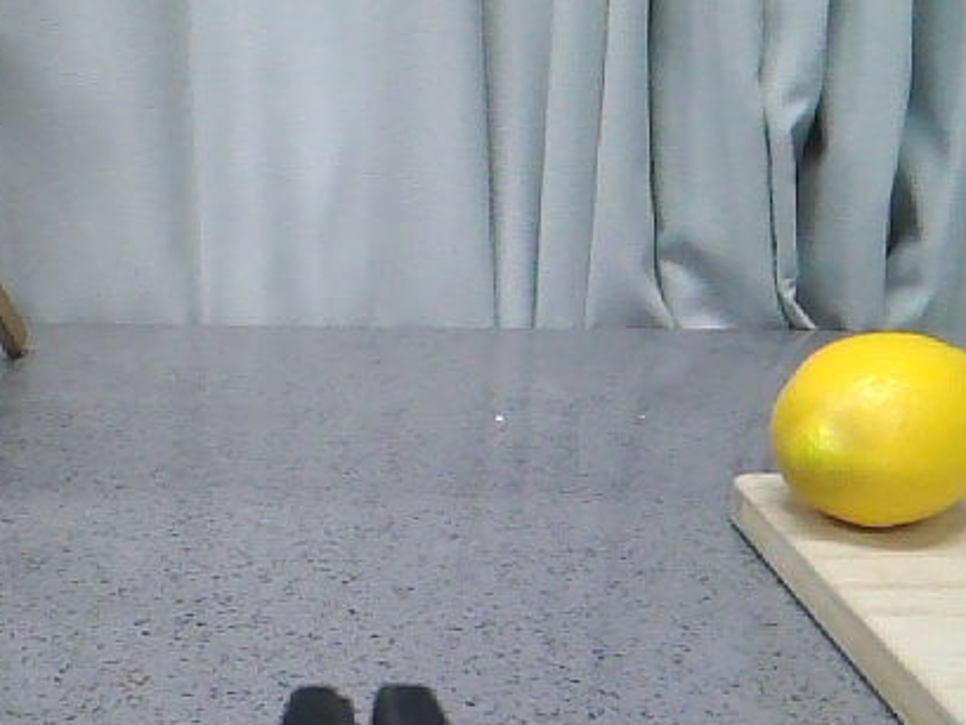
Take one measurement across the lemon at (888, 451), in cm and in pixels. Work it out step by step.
Physical size ≈ 6.6 cm
Edges: (888, 331), (888, 525)
Size in the image = 525 - 331 = 194 px
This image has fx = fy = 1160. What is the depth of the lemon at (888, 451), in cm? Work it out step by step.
Depth = focal length * physical size / size in the image = 1160 * 6.6 / 194 = 39.5 cm
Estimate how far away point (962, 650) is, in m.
0.32
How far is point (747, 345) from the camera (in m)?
0.72
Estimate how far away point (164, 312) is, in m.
0.77
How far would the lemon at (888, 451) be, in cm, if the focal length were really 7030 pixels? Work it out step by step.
Depth = focal length * physical size / size in the image = 7030 * 6.6 / 194 = 239.2 cm
